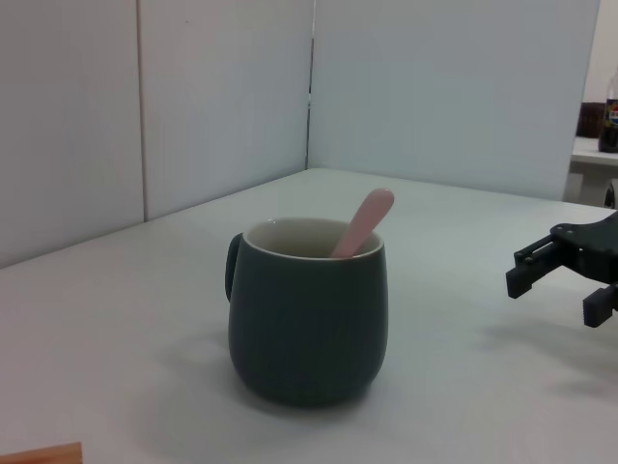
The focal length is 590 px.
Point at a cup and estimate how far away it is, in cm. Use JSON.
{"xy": [307, 333], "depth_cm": 30.5}
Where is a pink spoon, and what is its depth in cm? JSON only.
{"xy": [359, 234], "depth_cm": 32.8}
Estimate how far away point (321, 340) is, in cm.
30.6
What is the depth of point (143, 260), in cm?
53.7
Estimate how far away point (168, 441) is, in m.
0.294
